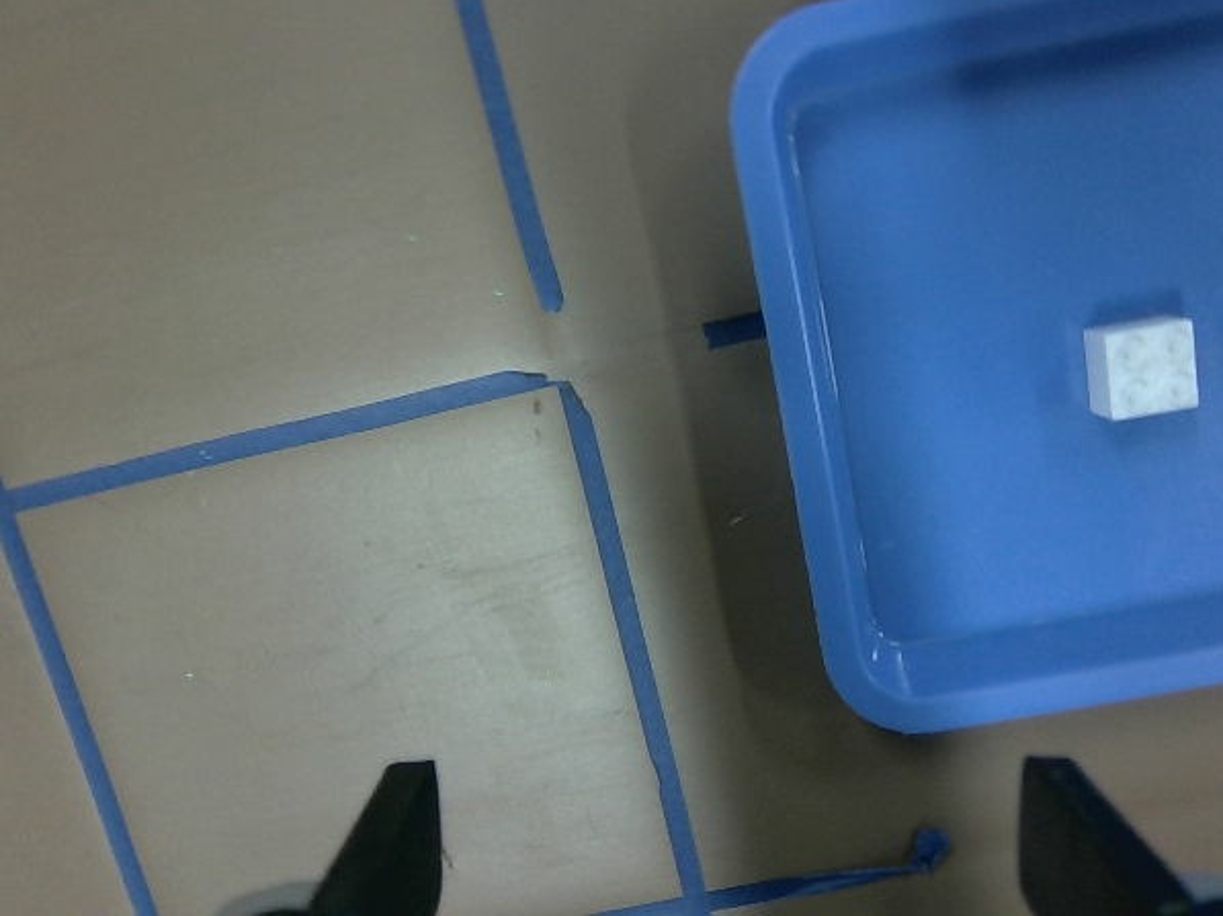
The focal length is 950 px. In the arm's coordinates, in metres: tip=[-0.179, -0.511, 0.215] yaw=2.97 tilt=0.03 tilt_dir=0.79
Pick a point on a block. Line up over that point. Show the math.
Block: pixel (1140, 361)
Going straight down, the gripper lands at: (704, 496)
Offset right in the picture ≈ 0.159 m
Offset up in the picture ≈ 0.052 m
Picture right, in the arm's axes = (cos(yaw), sin(yaw)) = (cos(2.97), sin(2.97)) = (-0.985, 0.171)
Picture up, in the arm's axes = (-sin(yaw), cos(yaw)) = (-0.171, -0.985)
Move = offset right * picture right + offset up * picture up = 0.159 * (-0.985, 0.171) + 0.052 * (-0.171, -0.985) = (-0.166, -0.024) m
New position = tip + move = (-0.179, -0.511) + (-0.166, -0.024) = (-0.345, -0.535) m
Distance to move = sqrt((-0.166)^2 + (-0.024)^2) = 0.168 m
Lined up to begin with (within 0.02 m)? 0.168 >= 0.02, so no
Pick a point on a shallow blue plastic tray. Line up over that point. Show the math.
Shallow blue plastic tray: pixel (998, 158)
Going straight down, the gripper lands at: (704, 496)
Offset right in the picture ≈ 0.112 m
Offset up in the picture ≈ 0.127 m
Picture right, in the arm's axes = (cos(yaw), sin(yaw)) = (cos(2.97), sin(2.97)) = (-0.985, 0.171)
Picture up, in the arm's axes = (-sin(yaw), cos(yaw)) = (-0.171, -0.985)
Move = offset right * picture right + offset up * picture up = 0.112 * (-0.985, 0.171) + 0.127 * (-0.171, -0.985) = (-0.132, -0.106) m
New position = tip + move = (-0.179, -0.511) + (-0.132, -0.106) = (-0.311, -0.617) m
Distance to move = sqrt((-0.132)^2 + (-0.106)^2) = 0.169 m
Lined up to begin with (within 0.02 m)? 0.169 >= 0.02, so no
